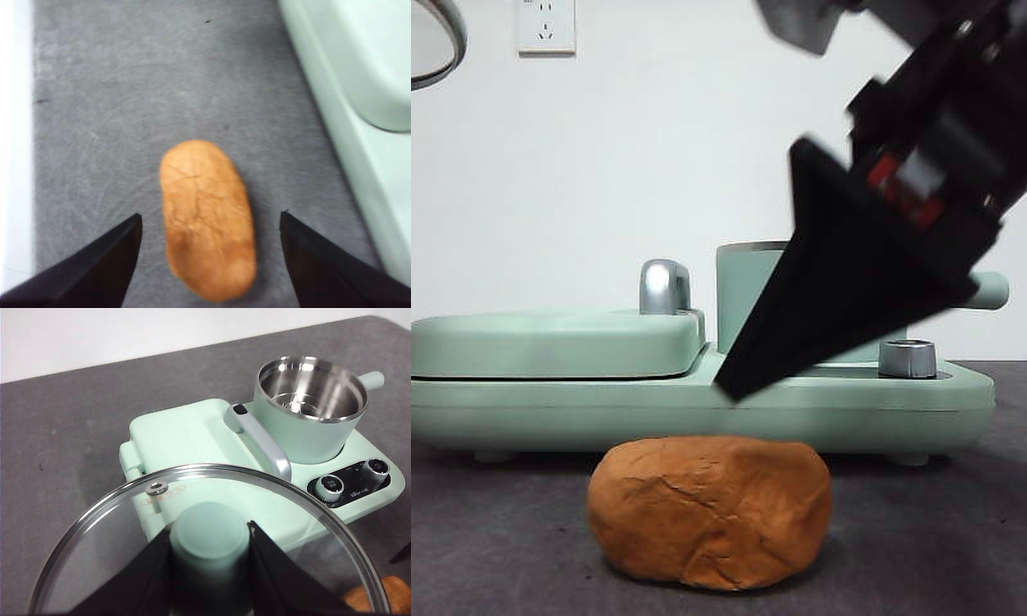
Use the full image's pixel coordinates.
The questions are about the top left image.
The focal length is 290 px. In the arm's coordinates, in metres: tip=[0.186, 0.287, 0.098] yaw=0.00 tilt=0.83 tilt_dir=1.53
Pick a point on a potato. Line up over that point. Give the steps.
Potato: at (206, 219)
Where the gripper would land: (209, 233)
Error right in the image ≈ -0.002 m
Error up in the image ≈ 0.007 m
Image right, in the arm's axes = (cos(yaw), sin(yaw)) = (cos(0.00), sin(0.00)) = (1.000, 0.000)
Image up, in the arm's axes = (-sin(yaw), cos(yaw)) = (0.000, 1.000)
Move = error right · image right + error up · image up = -0.002 · (1.000, 0.000) + 0.007 · (0.000, 1.000) = (-0.002, 0.007) m
Target = tip + move = (0.186, 0.287) + (-0.002, 0.007) = (0.184, 0.294) m
Length of the move = √((-0.002)² + 0.007²) = 0.007 m
Lined up before the move (within 0.02 m)? 0.007 < 0.02, so yes
